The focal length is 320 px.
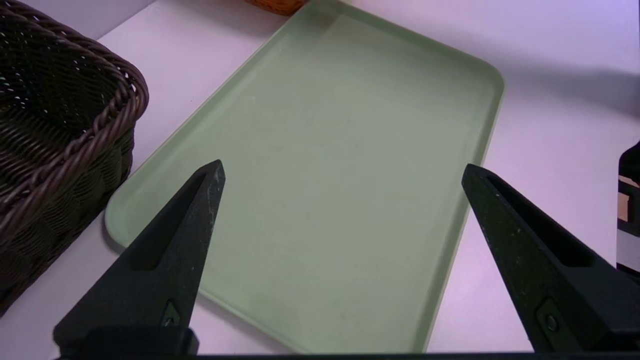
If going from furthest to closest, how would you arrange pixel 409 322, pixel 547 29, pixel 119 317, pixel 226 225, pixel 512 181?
pixel 547 29 > pixel 512 181 > pixel 226 225 > pixel 409 322 > pixel 119 317

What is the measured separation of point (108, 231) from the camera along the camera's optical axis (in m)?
0.247

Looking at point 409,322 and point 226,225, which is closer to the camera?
point 409,322

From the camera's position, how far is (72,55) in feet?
0.749

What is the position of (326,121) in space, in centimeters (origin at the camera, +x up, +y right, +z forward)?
(6.3, 0.7, 33.7)

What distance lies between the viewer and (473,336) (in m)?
0.247

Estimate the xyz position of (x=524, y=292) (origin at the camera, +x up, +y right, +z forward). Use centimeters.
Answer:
(-3.0, 5.6, 8.7)

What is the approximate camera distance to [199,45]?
0.382 m

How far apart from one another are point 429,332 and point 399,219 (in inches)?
3.69

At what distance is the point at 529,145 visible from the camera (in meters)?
0.349

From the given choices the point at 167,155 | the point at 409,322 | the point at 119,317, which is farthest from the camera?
the point at 167,155

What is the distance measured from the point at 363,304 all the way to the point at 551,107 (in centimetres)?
33.3

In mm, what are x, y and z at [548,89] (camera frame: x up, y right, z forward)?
(115, 285, 396)

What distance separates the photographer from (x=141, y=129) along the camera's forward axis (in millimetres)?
316

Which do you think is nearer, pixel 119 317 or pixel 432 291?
pixel 119 317

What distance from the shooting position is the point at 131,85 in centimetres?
21.9

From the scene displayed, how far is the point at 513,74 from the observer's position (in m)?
0.404

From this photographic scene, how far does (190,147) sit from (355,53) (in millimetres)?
226

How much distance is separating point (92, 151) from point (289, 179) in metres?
0.155

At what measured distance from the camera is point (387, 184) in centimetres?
30.6

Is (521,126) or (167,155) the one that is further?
(521,126)

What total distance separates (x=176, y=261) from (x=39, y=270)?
0.772 ft

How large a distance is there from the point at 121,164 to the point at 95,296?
0.218 m
